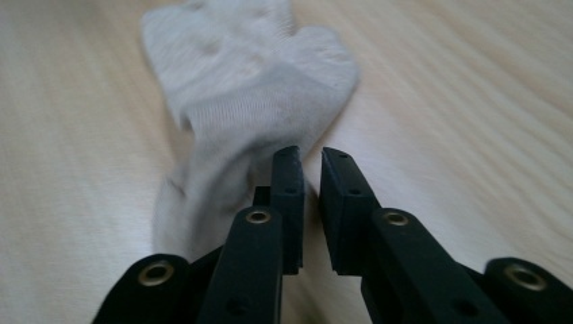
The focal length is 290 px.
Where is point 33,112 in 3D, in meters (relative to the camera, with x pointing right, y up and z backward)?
(-0.114, 0.022, -0.132)

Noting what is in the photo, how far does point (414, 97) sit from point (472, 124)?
0.090 ft

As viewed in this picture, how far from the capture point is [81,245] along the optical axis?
0.11 m

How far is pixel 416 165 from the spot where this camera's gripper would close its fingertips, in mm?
46

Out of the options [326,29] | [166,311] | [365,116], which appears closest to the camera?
[166,311]

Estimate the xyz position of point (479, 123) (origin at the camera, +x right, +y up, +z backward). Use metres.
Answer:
(0.086, 0.017, -0.130)

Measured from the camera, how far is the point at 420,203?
0.373 ft

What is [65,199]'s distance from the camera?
0.374 ft

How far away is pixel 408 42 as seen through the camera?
15.0cm

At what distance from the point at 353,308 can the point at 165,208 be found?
6.9 centimetres

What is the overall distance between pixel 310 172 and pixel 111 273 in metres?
0.08

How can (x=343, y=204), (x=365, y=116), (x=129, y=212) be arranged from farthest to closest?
(x=365, y=116) → (x=129, y=212) → (x=343, y=204)

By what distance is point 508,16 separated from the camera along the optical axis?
6.26 inches

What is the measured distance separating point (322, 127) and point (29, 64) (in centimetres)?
14.8

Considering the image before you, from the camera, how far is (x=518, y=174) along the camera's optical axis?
120 mm

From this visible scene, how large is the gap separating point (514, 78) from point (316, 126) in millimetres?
107

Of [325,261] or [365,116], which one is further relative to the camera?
[365,116]

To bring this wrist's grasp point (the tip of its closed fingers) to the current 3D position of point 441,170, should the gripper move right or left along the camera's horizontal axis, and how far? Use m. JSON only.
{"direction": "right", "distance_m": 0.055}

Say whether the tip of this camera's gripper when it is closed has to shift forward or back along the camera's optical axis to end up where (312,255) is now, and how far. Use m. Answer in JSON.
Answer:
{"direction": "back", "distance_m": 0.019}

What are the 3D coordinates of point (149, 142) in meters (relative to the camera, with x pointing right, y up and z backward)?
(-0.051, 0.007, -0.109)

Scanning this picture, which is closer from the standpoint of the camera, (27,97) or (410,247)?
(410,247)

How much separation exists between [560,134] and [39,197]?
21.8 centimetres

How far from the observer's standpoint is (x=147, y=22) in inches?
6.17

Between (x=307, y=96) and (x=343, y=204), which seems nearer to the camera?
(x=343, y=204)

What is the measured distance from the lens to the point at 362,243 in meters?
0.08

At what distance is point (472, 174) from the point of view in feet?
0.39

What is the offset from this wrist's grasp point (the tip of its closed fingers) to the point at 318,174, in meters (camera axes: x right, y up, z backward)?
(0.002, 0.002, 0.010)
